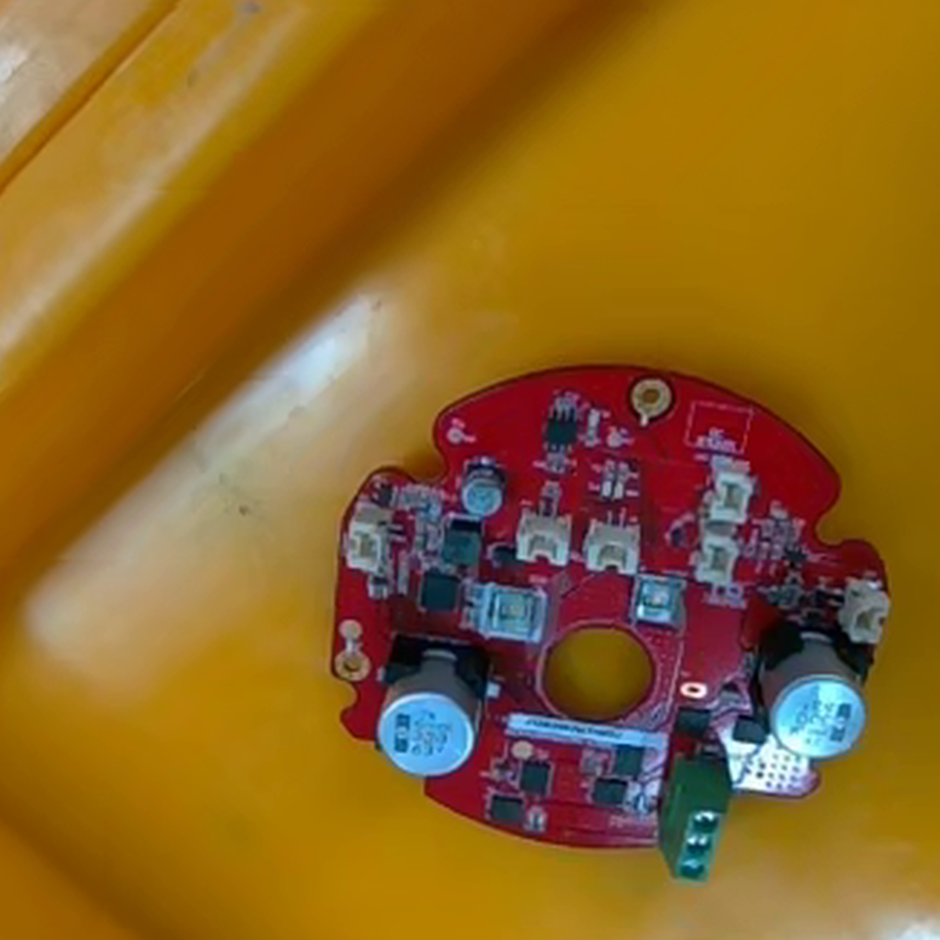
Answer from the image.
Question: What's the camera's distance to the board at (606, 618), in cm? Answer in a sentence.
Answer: Looking through the camera, the board at (606, 618) is about 19 centimetres away.

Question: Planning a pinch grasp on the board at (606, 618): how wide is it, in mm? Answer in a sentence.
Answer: The breadth of the board at (606, 618) is about 87 millimetres.

